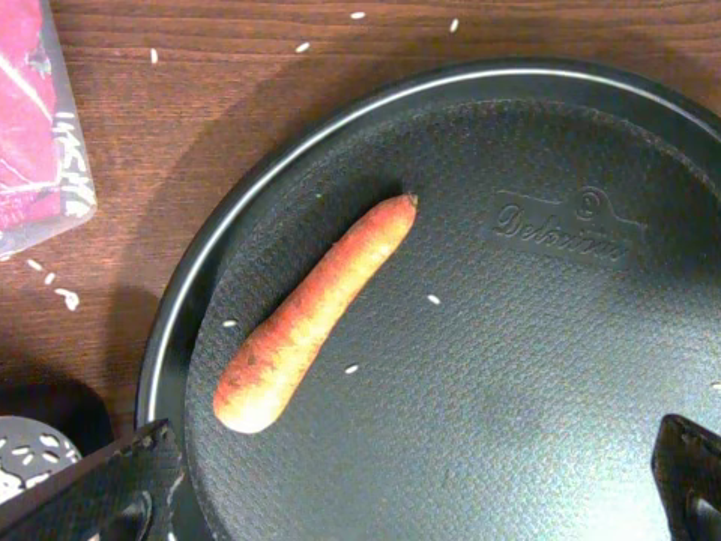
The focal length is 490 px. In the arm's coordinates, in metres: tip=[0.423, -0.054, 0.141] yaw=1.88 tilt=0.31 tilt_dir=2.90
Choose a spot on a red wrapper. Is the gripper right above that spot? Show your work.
Red wrapper: pixel (2, 122)
Going straight down, the gripper lands at: (369, 285)
Error right in the picture ≈ -0.142 m
Error up in the picture ≈ 0.072 m
Picture right, in the arm's axes = (cos(yaw), sin(yaw)) = (cos(1.88), sin(1.88)) = (-0.304, 0.953)
Picture up, in the arm's axes = (-sin(yaw), cos(yaw)) = (-0.953, -0.304)
Move = error right × picture right + error up × picture up = -0.142 × (-0.304, 0.953) + 0.072 × (-0.953, -0.304) = (-0.025, -0.157) m
Target = tip + move = (0.423, -0.054) + (-0.025, -0.157) = (0.398, -0.211) m
Distance to move = √((-0.025)² + (-0.157)²) = 0.159 m
Lined up (within 0.02 m)? 0.159 ≥ 0.02, so no
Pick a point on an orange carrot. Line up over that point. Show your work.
Orange carrot: pixel (316, 307)
Going straight down, the gripper lands at: (369, 285)
Error right in the picture ≈ -0.025 m
Error up in the picture ≈ -0.006 m
Picture right, in the arm's axes = (cos(yaw), sin(yaw)) = (cos(1.88), sin(1.88)) = (-0.304, 0.953)
Picture up, in the arm's axes = (-sin(yaw), cos(yaw)) = (-0.953, -0.304)
Move = error right × picture right + error up × picture up = -0.025 × (-0.304, 0.953) + (-0.006) × (-0.953, -0.304) = (0.013, -0.022) m
Target = tip + move = (0.423, -0.054) + (0.013, -0.022) = (0.436, -0.076) m
Distance to move = √(0.013² + (-0.022)²) = 0.026 m
Lined up before moving (within 0.02 m)? 0.026 ≥ 0.02, so no
